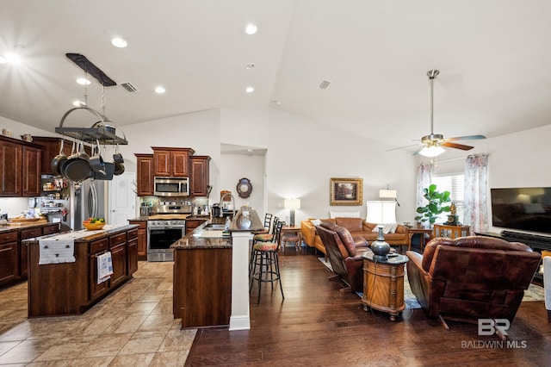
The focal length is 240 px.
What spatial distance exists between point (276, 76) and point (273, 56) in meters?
0.88

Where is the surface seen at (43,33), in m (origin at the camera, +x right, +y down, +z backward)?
(-2.45, -1.59, -2.53)

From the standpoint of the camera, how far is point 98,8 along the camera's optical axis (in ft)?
7.70

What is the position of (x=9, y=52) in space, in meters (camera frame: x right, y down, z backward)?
(-3.05, -1.50, -2.74)

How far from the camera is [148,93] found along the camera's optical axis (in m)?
4.50

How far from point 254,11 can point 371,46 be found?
166 centimetres

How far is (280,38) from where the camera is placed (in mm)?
3486

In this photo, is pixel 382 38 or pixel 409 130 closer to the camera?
pixel 382 38

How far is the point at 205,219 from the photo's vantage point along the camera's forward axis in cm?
532

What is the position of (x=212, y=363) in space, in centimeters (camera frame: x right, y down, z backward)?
(-55, 156, -207)

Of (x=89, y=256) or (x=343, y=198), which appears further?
(x=343, y=198)

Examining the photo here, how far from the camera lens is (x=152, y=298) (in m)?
3.29

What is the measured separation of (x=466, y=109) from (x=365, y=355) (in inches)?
170

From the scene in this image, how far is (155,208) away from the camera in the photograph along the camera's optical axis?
5.74m

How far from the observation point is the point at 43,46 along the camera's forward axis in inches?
107

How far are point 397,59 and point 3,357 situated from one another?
5481 mm

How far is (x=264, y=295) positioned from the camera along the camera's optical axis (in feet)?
11.3

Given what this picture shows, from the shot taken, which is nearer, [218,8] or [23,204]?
[218,8]

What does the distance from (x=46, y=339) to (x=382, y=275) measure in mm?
3603

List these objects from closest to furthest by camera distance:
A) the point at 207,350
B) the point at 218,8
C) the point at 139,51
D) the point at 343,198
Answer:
1. the point at 207,350
2. the point at 218,8
3. the point at 139,51
4. the point at 343,198

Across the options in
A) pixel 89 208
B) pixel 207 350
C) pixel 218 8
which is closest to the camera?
pixel 207 350

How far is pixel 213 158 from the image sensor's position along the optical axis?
617 cm

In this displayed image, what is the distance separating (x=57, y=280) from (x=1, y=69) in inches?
107
